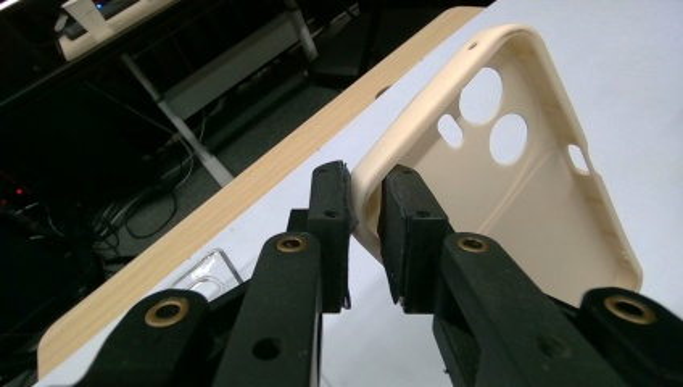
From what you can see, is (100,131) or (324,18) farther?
(324,18)

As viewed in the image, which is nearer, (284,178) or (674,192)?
(674,192)

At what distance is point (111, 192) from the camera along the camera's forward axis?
1.63 metres

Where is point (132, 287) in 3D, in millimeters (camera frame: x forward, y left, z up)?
(415, 248, -112)

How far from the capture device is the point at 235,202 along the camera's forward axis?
1.474ft

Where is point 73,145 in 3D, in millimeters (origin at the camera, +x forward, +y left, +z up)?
(1414, 1092, 195)

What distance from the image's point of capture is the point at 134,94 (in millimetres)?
1560

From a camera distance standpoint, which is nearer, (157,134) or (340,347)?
(340,347)

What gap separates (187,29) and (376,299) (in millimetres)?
1704

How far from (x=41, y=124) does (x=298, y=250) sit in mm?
1719

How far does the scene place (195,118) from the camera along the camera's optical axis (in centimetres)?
173.6

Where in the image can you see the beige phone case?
[522, 186]

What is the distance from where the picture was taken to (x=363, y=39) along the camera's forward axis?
1.07 m

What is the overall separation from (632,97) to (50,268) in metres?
1.64

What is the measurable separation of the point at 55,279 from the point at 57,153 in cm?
52.3

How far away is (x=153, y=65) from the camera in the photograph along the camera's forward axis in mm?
1526

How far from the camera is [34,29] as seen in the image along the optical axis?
4.073 feet

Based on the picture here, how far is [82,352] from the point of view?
0.35 metres
